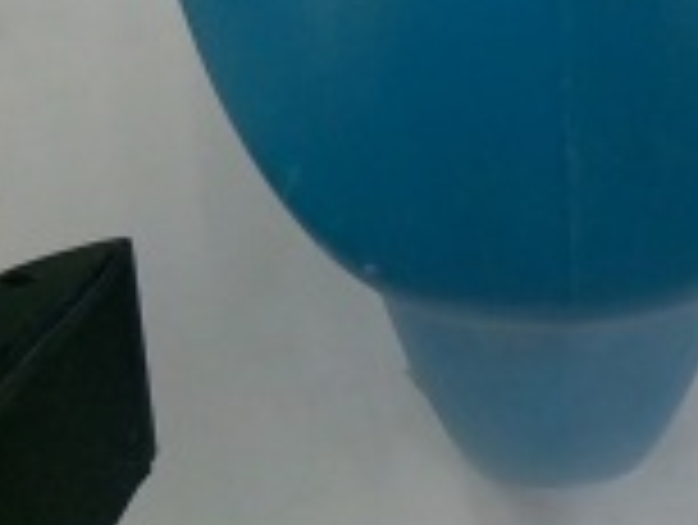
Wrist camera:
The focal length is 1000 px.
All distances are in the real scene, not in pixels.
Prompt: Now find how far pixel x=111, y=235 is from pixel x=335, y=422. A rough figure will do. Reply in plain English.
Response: Around 3 inches, point to point.

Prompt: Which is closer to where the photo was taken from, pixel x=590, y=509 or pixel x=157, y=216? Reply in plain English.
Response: Pixel x=590, y=509 is closer.

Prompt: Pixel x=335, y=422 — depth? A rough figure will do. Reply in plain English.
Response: Approximately 8 inches.

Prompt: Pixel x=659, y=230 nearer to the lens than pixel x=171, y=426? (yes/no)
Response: Yes.

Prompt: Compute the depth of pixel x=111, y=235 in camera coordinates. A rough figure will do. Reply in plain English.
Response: Its depth is about 9 inches.

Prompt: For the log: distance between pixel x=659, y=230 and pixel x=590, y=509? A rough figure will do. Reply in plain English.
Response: About 6 inches.

